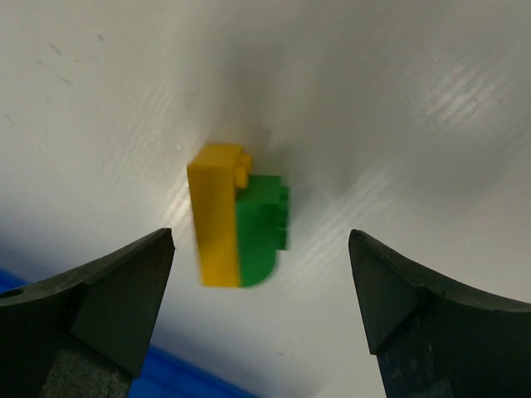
How far is the yellow-and-green brick @ <237, 224> from where the fingertips are (centimetres)? Digits only. Answer: 1.6
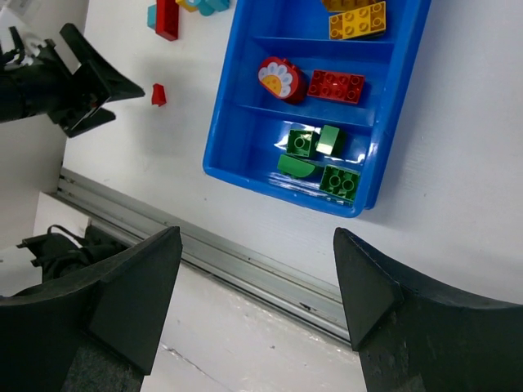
How far is the tray @ <238, 98> from where the fingertips are (centimetres)? Digits only. Answer: 28.4
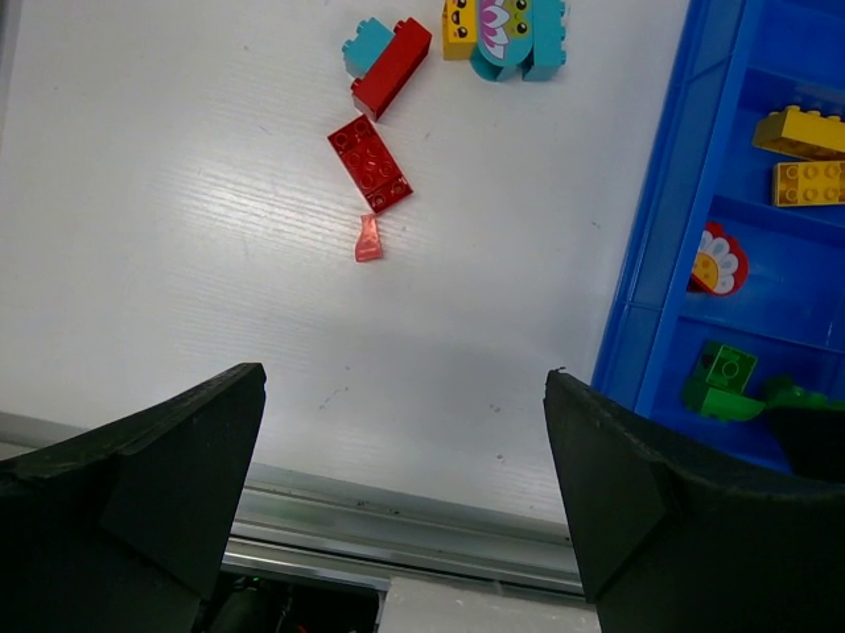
How far is the flat red lego @ <371, 161> from where the fingertips are (centimetres)? Digits only. Answer: 24.6
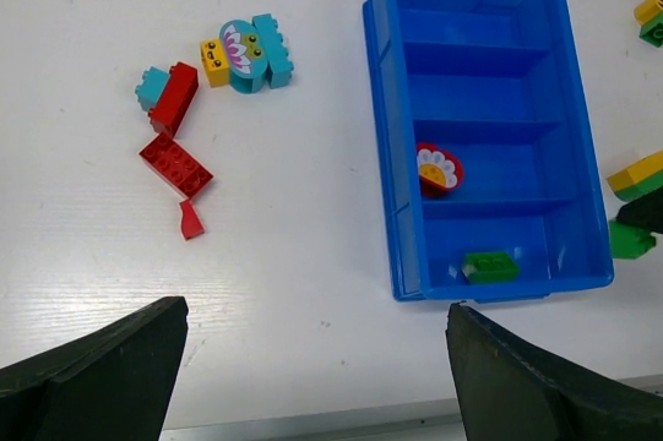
How far is the tray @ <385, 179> from where the fingertips are (centimetres)? Digits only. Answer: 36.4
